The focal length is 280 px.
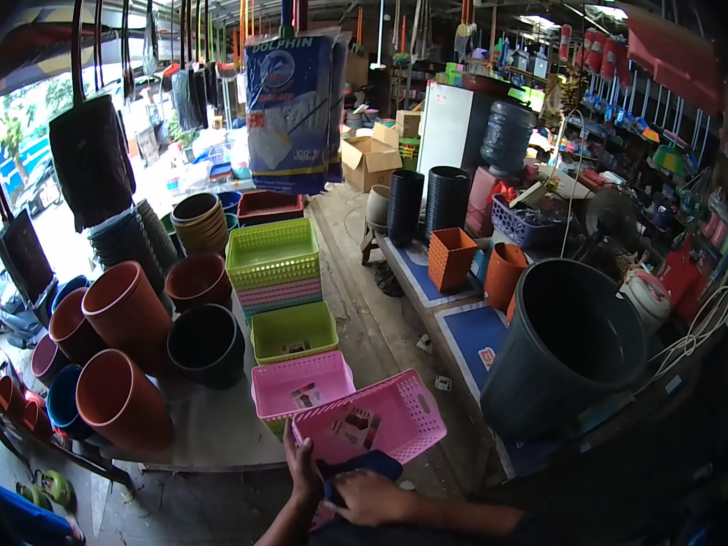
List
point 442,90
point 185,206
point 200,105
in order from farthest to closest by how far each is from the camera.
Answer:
point 442,90 > point 185,206 > point 200,105

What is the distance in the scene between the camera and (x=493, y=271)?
1218 mm

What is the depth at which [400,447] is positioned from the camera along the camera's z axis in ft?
1.67

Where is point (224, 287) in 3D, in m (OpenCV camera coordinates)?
(-0.627, 0.064, 1.155)

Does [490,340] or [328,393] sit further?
[490,340]

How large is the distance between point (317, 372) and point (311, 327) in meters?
0.16

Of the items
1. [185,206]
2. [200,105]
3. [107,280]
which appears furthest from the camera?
[185,206]

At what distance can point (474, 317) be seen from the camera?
1.36 m

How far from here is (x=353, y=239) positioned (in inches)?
104.28

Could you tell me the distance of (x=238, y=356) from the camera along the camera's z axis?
3.338 ft

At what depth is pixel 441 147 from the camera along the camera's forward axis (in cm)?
169.0

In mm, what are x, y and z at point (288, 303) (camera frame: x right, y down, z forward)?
(-245, 99, 892)

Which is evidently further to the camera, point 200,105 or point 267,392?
point 200,105

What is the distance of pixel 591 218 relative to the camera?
1.03m

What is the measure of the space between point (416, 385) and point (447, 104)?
1.64 meters

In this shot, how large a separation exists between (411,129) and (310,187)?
2.89 meters

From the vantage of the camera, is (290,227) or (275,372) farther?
(290,227)

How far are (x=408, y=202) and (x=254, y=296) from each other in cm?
111.0

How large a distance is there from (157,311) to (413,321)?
1.61 metres

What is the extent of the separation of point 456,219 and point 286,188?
1.15 metres

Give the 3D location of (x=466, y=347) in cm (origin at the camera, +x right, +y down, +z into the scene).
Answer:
(48.9, 35.3, 124.3)

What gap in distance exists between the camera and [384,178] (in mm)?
3230

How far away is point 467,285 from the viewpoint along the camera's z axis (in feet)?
4.90
